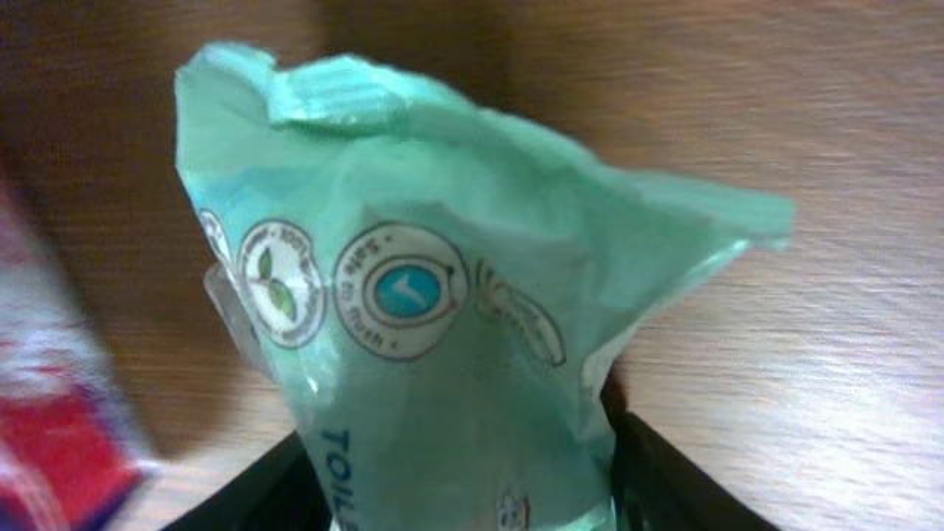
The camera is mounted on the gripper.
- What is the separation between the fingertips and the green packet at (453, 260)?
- 5 cm
